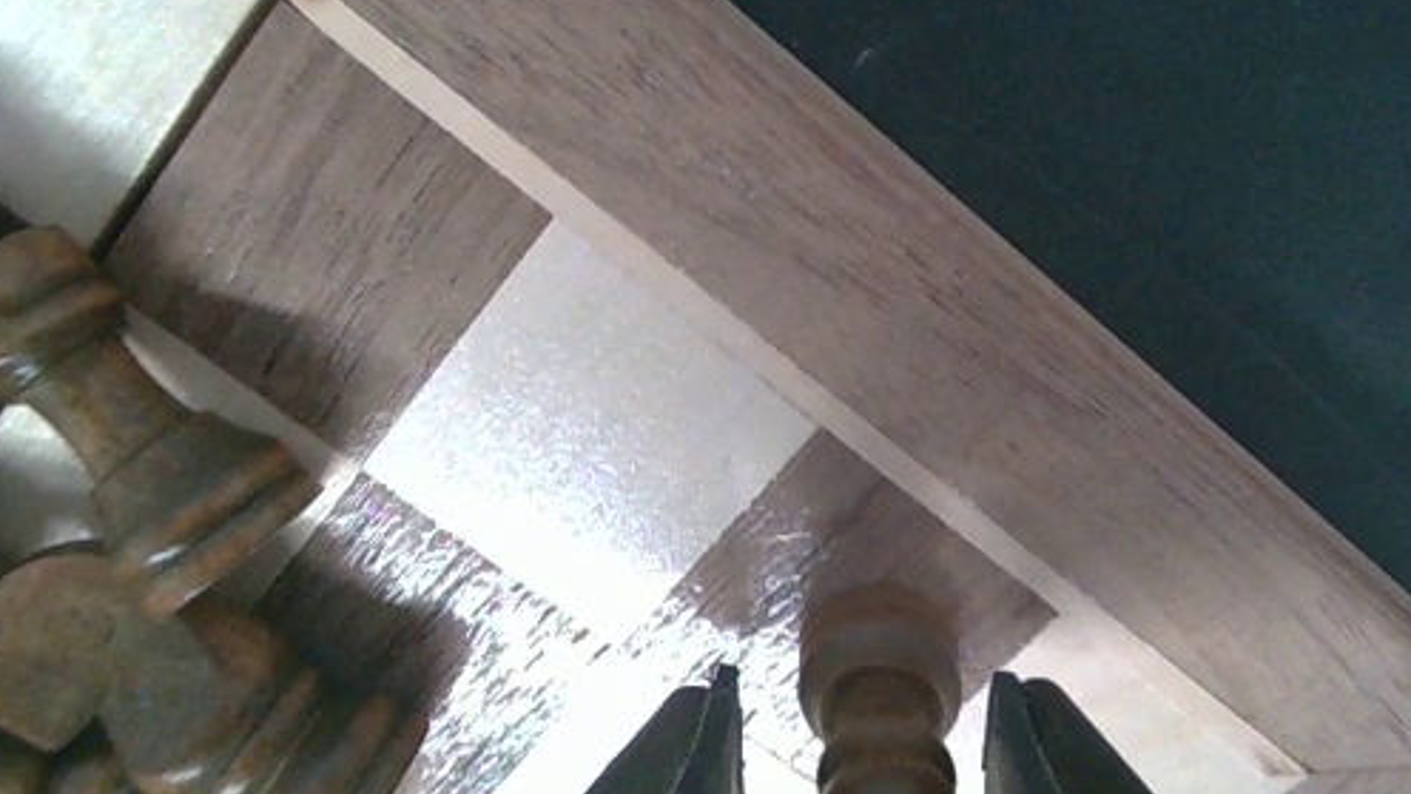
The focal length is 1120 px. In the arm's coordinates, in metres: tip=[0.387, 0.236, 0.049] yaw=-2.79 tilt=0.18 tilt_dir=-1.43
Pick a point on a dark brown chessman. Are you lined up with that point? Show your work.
Dark brown chessman: pixel (880, 667)
Going straight down, the gripper lands at: (865, 738)
Offset right in the image ≈ 0.001 m
Offset up in the image ≈ 0.005 m
Image right, in the arm's axes = (cos(yaw), sin(yaw)) = (cos(-2.79), sin(-2.79)) = (-0.939, -0.344)
Image up, in the arm's axes = (-sin(yaw), cos(yaw)) = (0.344, -0.939)
Move = offset right × image right + offset up × image up = 0.001 × (-0.939, -0.344) + 0.005 × (0.344, -0.939) = (0.001, -0.005) m
Goal = tip + move = (0.387, 0.236) + (0.001, -0.005) = (0.388, 0.231) m
Distance to move = √(0.001² + (-0.005)²) = 0.005 m
Lined up (within 0.02 m)? 0.005 < 0.02, so yes
